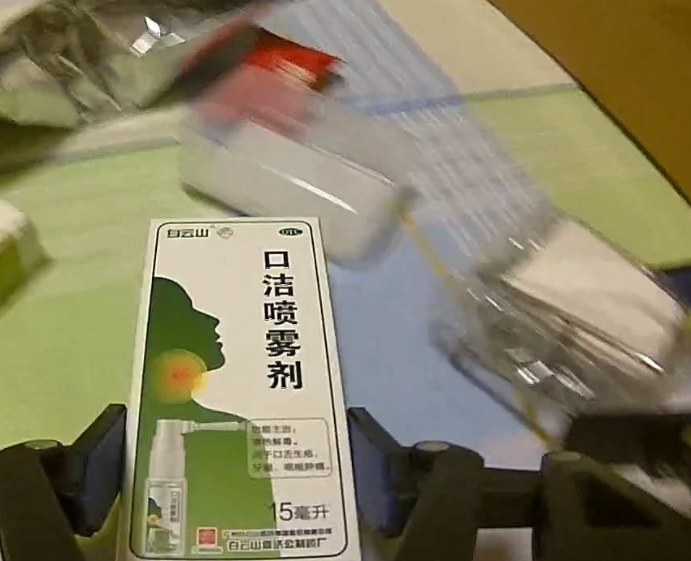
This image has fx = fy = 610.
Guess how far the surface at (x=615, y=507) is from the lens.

approx. 83 millimeters

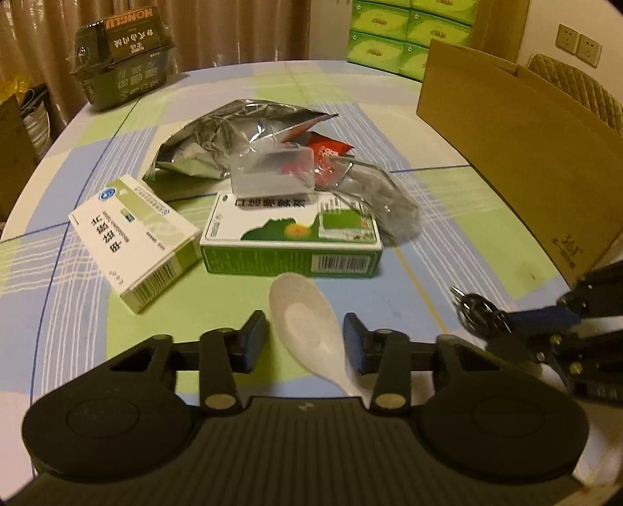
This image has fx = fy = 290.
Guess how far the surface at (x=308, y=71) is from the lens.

approx. 500 millimeters

